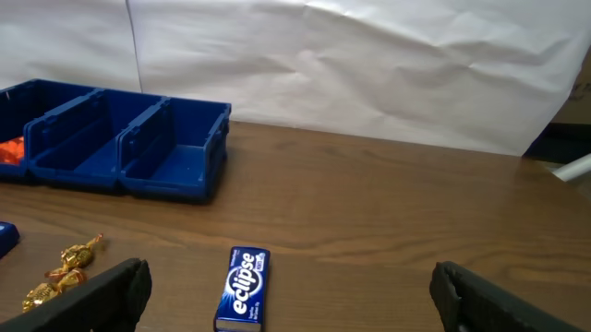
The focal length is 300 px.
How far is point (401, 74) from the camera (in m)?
0.567
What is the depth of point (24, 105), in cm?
43.0
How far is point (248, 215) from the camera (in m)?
0.376
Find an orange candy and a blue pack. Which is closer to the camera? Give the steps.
Orange candy: at (13, 147), depth ≈ 36.7 cm
Blue pack: at (241, 309), depth ≈ 24.2 cm
Depths: 24.2 < 36.7
Answer: blue pack
